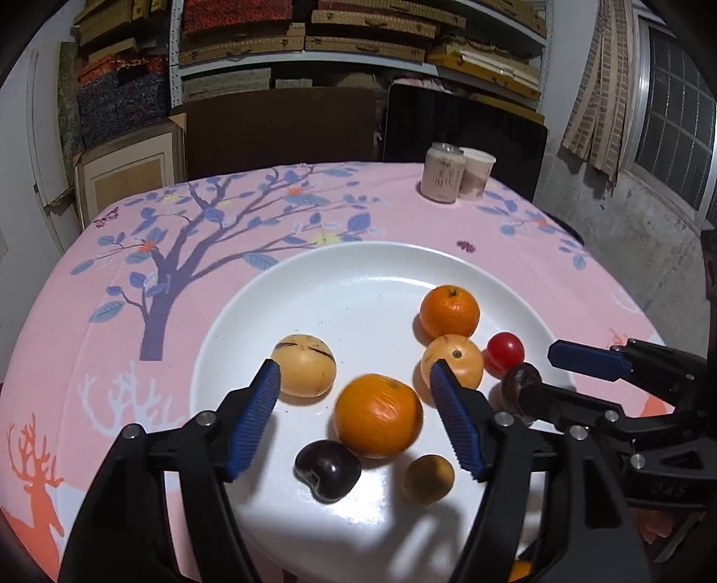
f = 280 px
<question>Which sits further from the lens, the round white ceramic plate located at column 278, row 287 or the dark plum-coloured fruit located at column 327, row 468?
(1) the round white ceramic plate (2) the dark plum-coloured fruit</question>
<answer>(1) the round white ceramic plate</answer>
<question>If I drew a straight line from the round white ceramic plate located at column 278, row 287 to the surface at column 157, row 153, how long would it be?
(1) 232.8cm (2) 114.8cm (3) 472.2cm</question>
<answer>(2) 114.8cm</answer>
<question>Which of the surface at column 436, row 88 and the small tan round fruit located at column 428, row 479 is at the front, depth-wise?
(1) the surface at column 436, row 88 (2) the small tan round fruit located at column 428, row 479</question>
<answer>(2) the small tan round fruit located at column 428, row 479</answer>
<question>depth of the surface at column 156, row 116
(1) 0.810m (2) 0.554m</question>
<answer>(1) 0.810m</answer>
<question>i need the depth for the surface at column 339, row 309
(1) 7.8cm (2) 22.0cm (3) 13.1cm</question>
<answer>(2) 22.0cm</answer>
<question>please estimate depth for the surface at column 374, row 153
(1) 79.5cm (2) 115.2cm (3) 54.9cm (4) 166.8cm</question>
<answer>(2) 115.2cm</answer>
